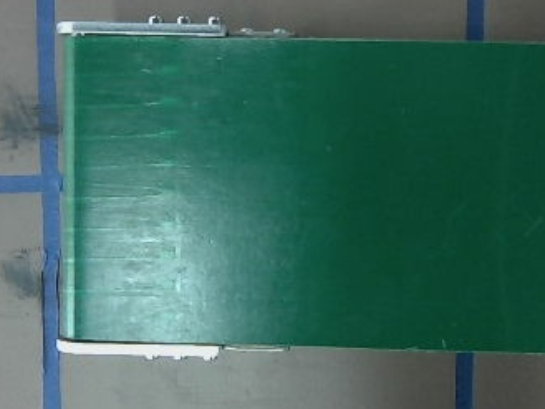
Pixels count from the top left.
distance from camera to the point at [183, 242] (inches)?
The point at [183, 242] lies at roughly 14.9 inches from the camera.
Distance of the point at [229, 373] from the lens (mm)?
The camera sees the point at [229, 373] at a depth of 452 millimeters.
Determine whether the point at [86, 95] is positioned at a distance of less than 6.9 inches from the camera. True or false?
false
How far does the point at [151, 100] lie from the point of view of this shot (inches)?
From where the picture was taken, the point at [151, 100] is about 14.7 inches away.
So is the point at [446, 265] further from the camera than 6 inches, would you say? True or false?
true
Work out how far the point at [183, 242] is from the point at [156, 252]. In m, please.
The point at [183, 242] and the point at [156, 252] are 0.014 meters apart.
